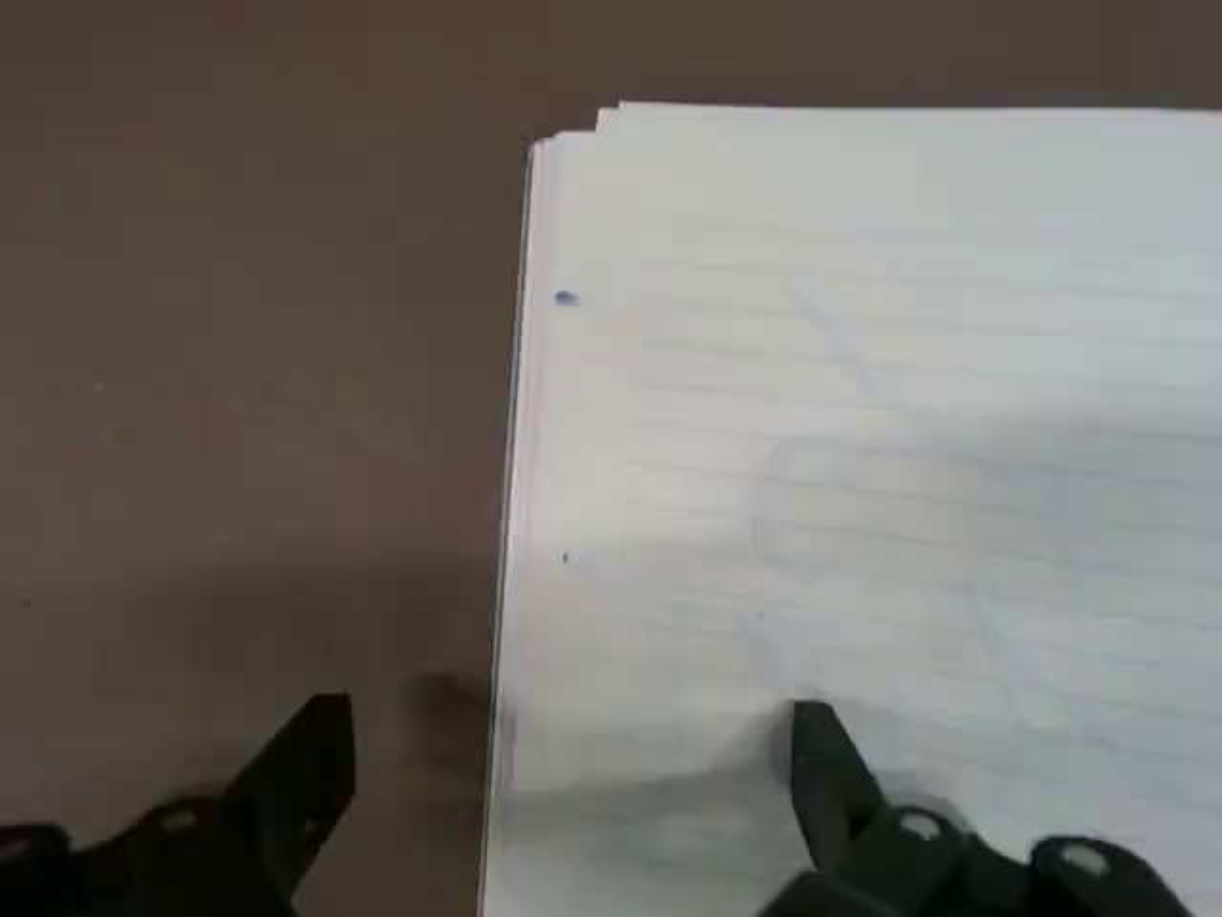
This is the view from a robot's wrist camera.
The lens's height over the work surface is 15 centimetres.
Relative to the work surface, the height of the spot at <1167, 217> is 0 centimetres.
